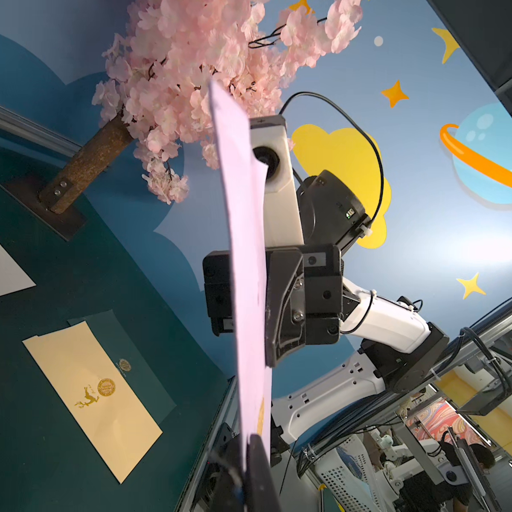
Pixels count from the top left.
Input: What is the true length of the envelope at pixel 120,429, not its size in pixels? [m] Round it.
Output: 0.21 m.
Input: How wide is the envelope at pixel 120,429 where the fingers would close on it? [m] Round it.
Output: 0.10 m.
Input: Give me the range from the camera to the round gold seal at pixel 106,386. [m] Round it.
Output: 0.44 m.
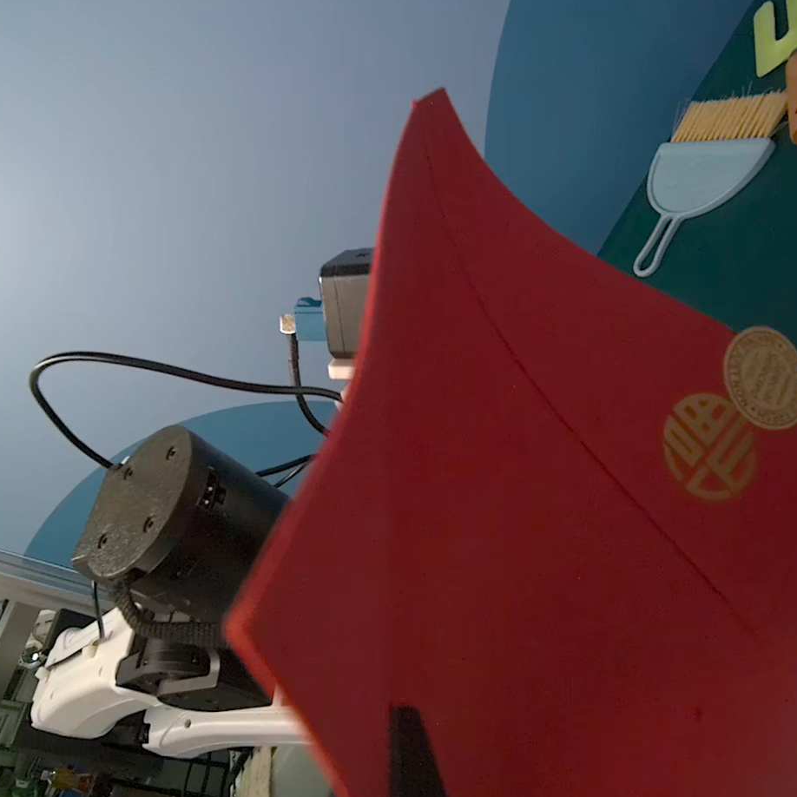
Input: Give me the range from the camera to the gold sticker at pixel 708,431. [m] Round it.
Output: 0.14 m.
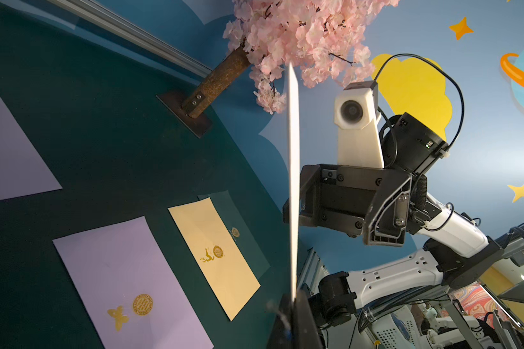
Input: Give me the range from the camera to the round gold seal at pixel 144,302. [m] Round it.
Output: 0.28 m.
